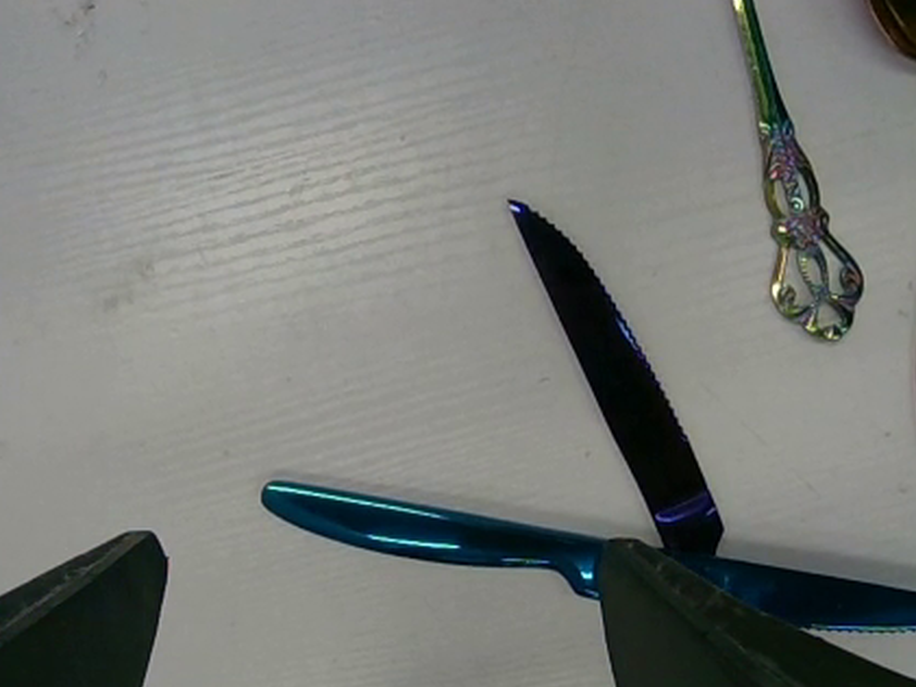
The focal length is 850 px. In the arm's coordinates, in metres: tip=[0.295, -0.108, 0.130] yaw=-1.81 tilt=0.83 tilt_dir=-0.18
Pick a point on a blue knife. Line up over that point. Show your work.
Blue knife: at (379, 525)
Going straight down, the gripper lands at: (417, 489)
Offset right in the image ≈ -0.012 m
Offset up in the image ≈ -0.011 m
Image right, in the arm's axes = (cos(yaw), sin(yaw)) = (cos(-1.81), sin(-1.81)) = (-0.237, -0.972)
Image up, in the arm's axes = (-sin(yaw), cos(yaw)) = (0.972, -0.237)
Move = offset right × image right + offset up × image up = -0.012 × (-0.237, -0.972) + (-0.011) × (0.972, -0.237) = (-0.008, 0.014) m
Goal = tip + move = (0.295, -0.108) + (-0.008, 0.014) = (0.287, -0.094) m
Length of the move = √((-0.008)² + 0.014²) = 0.016 m
Lined up before the move (within 0.02 m)? 0.016 < 0.02, so yes
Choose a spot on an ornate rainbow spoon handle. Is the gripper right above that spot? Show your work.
Ornate rainbow spoon handle: at (819, 281)
Going straight down, the gripper lands at: (417, 489)
Offset right in the image ≈ 0.118 m
Offset up in the image ≈ 0.063 m
Image right, in the arm's axes = (cos(yaw), sin(yaw)) = (cos(-1.81), sin(-1.81)) = (-0.237, -0.972)
Image up, in the arm's axes = (-sin(yaw), cos(yaw)) = (0.972, -0.237)
Move = offset right × image right + offset up × image up = 0.118 × (-0.237, -0.972) + 0.063 × (0.972, -0.237) = (0.033, -0.130) m
Goal = tip + move = (0.295, -0.108) + (0.033, -0.130) = (0.328, -0.238) m
Length of the move = √(0.033² + (-0.130)²) = 0.134 m
Lined up (within 0.02 m)? 0.134 ≥ 0.02, so no
